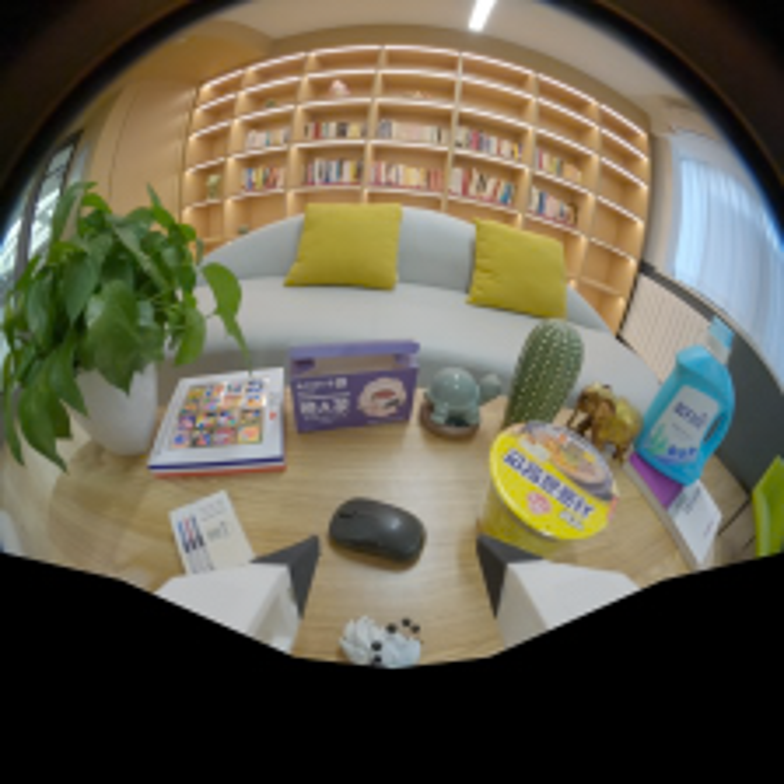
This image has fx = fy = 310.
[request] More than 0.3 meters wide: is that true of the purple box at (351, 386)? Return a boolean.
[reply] false
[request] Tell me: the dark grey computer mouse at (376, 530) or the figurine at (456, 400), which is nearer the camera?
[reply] Should be the dark grey computer mouse.
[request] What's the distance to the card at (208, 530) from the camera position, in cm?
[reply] Roughly 23.7 centimeters.
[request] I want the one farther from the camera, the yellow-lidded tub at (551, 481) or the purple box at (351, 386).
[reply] My answer is the purple box.
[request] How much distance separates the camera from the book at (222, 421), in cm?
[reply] The camera is 36.1 centimeters from the book at (222, 421).
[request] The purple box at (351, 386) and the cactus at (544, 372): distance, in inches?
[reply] approx 9.3 inches
